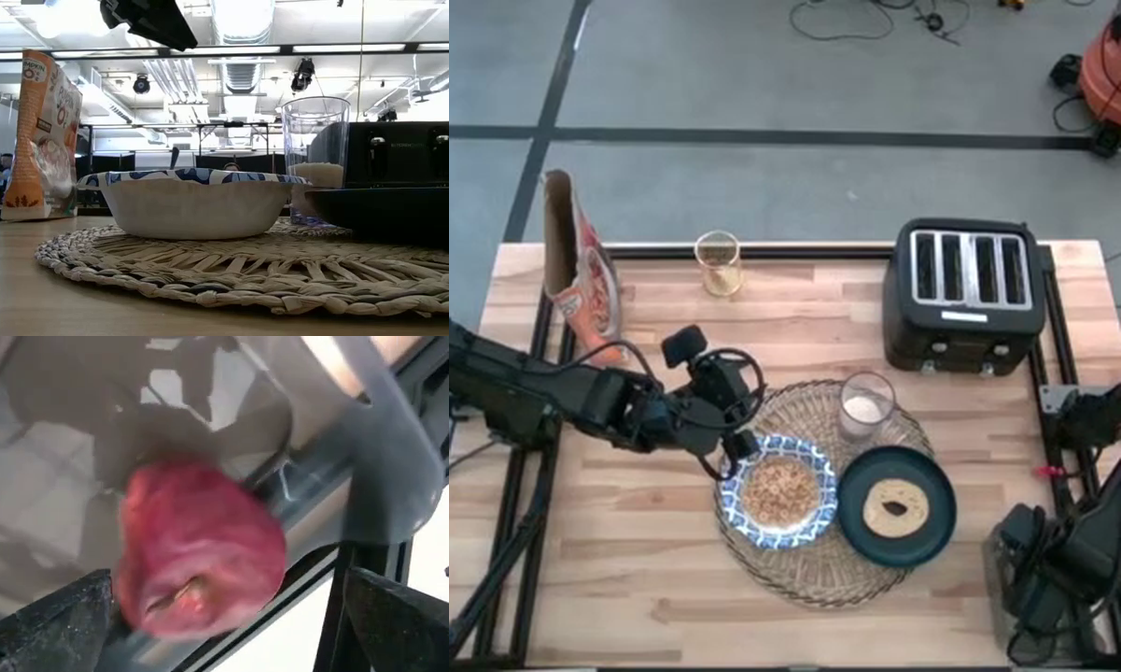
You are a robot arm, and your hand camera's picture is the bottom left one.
Left or right of the gripper: the red apple at (x=200, y=563)? left
how far up or down should you move the gripper, in its own frame, to line up on the red apple at (x=200, y=563)? up 0.007 m
